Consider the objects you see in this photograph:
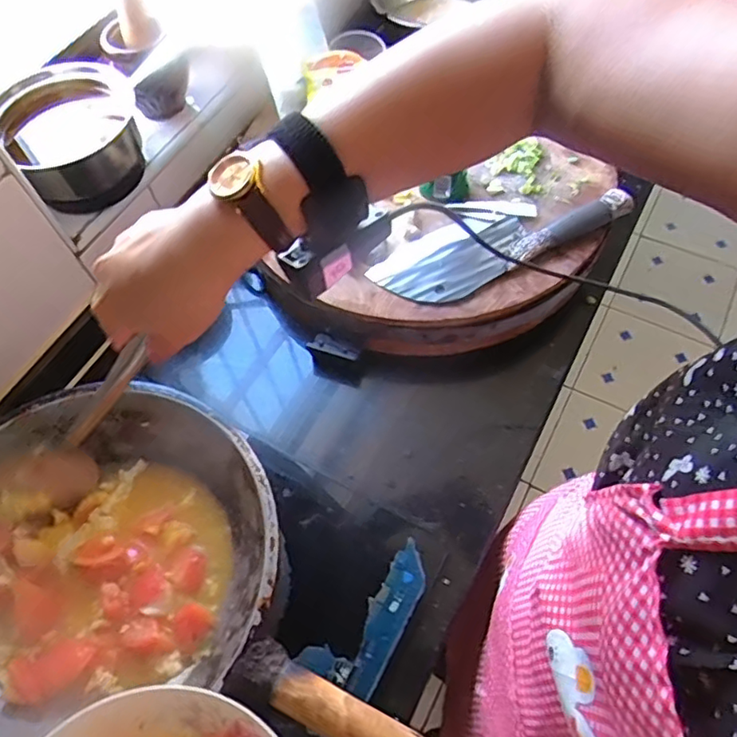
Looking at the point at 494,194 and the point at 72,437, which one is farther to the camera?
the point at 494,194

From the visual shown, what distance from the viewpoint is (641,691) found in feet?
0.773

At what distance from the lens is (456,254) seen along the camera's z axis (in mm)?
681

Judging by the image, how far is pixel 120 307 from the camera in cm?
32.9

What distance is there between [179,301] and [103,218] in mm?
454

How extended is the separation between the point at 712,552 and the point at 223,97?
811mm

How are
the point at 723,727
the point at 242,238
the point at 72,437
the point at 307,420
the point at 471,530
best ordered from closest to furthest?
the point at 723,727 → the point at 242,238 → the point at 72,437 → the point at 471,530 → the point at 307,420

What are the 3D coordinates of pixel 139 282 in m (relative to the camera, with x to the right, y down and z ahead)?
(-0.122, -0.046, 0.315)

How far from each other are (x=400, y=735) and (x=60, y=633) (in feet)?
1.012

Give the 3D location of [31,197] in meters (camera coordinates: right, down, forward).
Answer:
(-0.342, -0.174, 0.597)

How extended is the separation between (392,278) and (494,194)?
0.182m

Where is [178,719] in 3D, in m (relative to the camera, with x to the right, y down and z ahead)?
(-0.115, 0.212, 0.355)

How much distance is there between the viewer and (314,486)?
0.647 meters

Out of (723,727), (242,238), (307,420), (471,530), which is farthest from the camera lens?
(307,420)

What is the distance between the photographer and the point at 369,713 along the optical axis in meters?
0.411

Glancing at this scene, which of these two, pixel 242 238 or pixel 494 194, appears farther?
pixel 494 194

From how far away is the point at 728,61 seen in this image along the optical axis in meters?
0.226

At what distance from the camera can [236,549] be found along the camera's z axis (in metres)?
0.538

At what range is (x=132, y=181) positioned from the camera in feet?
2.349

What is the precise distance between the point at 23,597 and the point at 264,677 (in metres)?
0.242

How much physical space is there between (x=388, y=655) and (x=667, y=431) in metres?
0.397

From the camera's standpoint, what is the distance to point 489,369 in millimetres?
755

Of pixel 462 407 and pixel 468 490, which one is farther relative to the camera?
pixel 462 407
